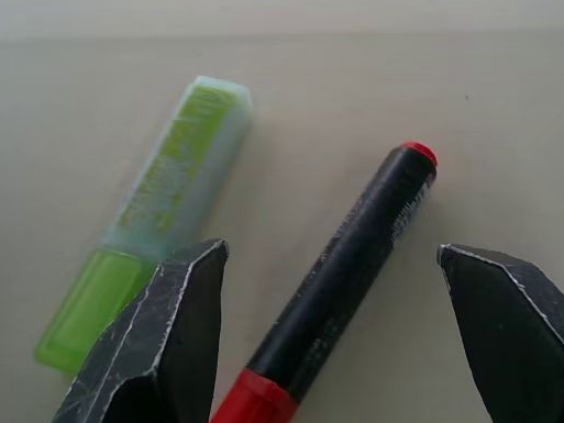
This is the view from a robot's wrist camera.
**Question:** Find the depth of point (274, 177). Answer in inches. Round it. Tell me briefly.
**Answer:** That's 6in.

**Question:** Find the depth of point (190, 315). Answer in inches. Round it. Tell me briefly.
**Answer:** That's 3in.

**Question:** Find the depth of point (203, 401). Answer in inches. Round it. Tell me briefly.
**Answer:** That's 3in.

